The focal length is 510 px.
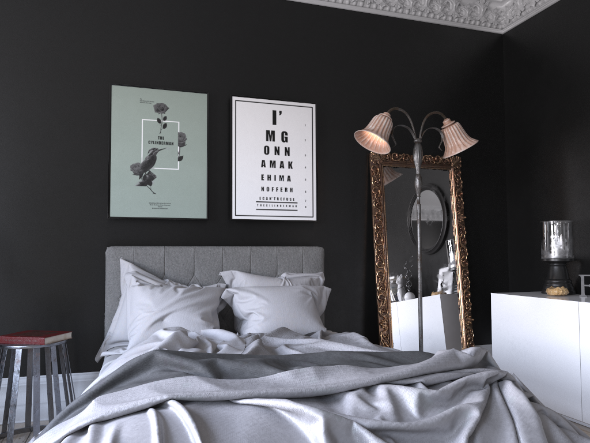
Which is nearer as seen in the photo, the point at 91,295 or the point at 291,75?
the point at 91,295

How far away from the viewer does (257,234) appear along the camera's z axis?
443 cm

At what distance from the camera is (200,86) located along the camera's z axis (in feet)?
14.2

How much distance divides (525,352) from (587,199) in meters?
1.41

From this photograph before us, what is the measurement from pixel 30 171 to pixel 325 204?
2.42 metres

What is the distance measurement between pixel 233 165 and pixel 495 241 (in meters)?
2.79

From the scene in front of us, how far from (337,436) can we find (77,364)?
2874 millimetres

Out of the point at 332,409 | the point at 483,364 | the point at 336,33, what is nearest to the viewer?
the point at 332,409

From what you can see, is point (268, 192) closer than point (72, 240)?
No

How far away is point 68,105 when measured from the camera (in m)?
4.00

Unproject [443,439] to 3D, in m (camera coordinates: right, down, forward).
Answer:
(0.54, 0.75, 1.84)

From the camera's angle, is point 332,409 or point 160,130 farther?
point 160,130

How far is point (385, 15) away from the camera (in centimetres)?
491

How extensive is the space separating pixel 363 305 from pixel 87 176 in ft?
8.57

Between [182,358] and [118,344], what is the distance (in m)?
1.68

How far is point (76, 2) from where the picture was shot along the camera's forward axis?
4.06 metres

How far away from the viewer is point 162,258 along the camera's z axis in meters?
4.01

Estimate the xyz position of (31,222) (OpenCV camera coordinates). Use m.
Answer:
(-2.00, -0.07, 3.88)

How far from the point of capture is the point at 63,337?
335cm

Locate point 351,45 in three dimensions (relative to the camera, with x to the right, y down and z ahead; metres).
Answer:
(0.53, -1.74, 4.79)

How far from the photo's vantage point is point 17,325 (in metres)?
3.82

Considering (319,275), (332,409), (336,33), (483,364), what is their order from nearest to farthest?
(332,409)
(483,364)
(319,275)
(336,33)

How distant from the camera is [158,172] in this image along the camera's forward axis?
13.6 ft
